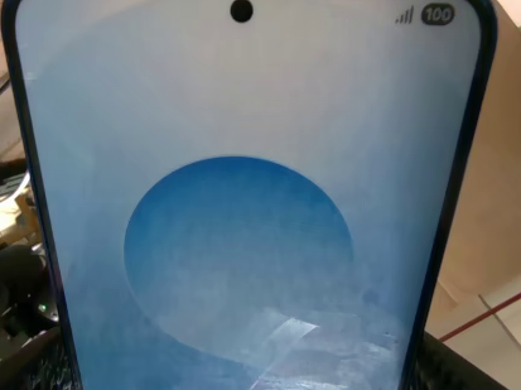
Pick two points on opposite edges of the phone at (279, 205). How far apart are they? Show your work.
Physical size ≈ 7.6 cm
Edges: (38, 205), (453, 205)
Apparent size = 453 − 38 = 415 px
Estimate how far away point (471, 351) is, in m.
2.587
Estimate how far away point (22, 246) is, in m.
0.483
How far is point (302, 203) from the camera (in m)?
0.074
